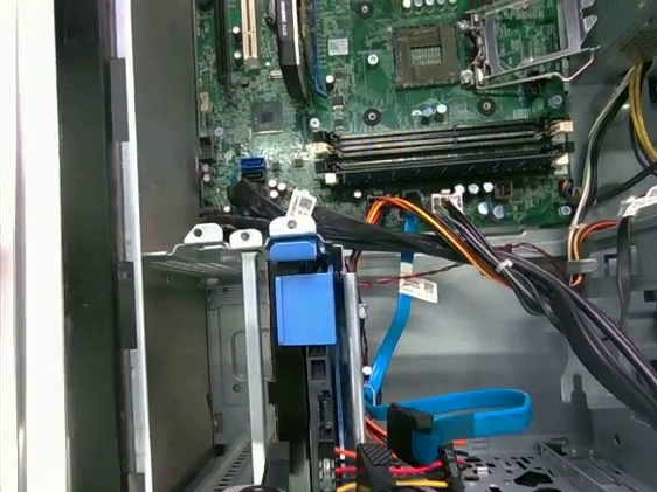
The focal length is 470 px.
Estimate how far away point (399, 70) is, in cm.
31.2
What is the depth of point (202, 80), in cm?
32.9
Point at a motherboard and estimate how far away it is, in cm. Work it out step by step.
Pixel: (348, 102)
Edges: (199, 113), (567, 113)
Apparent span = 567 - 199 = 368 px
Physical span ≈ 24.7 cm
Distance from the camera = focal length * physical span / apparent span = 470 * 24.7 / 368 = 31.5 cm
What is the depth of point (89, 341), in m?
0.17
